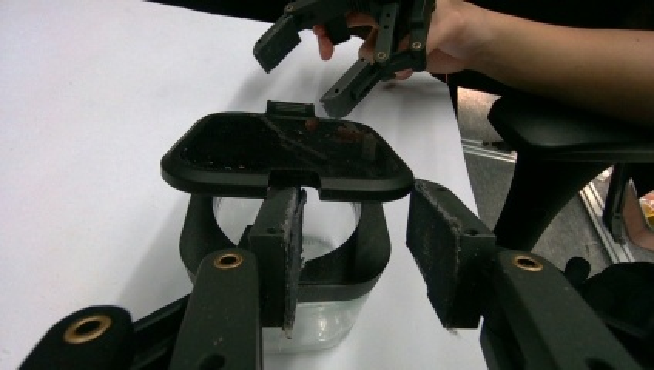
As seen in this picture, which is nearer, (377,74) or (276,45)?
(377,74)

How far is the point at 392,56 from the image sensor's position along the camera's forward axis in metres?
0.22

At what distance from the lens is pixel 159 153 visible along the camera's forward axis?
24.7 centimetres

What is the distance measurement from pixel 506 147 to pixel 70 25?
141.1 centimetres

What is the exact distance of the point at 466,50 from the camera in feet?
0.96

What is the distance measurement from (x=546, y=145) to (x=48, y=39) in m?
0.49

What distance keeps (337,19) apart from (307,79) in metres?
0.07

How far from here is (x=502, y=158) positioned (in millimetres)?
1333

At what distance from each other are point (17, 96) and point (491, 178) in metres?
1.32

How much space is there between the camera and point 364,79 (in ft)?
0.79

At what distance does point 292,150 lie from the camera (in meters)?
0.11

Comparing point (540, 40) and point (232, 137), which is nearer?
point (232, 137)

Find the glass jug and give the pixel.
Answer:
(287, 253)

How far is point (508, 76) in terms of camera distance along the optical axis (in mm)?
319

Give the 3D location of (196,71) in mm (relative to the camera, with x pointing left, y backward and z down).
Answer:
(126, -322, -110)

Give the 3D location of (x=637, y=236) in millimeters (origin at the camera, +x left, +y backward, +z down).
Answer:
(-971, -1038, 161)

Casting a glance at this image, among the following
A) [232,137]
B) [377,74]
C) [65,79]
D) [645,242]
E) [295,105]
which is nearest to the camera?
[232,137]

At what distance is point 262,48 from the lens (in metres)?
0.26
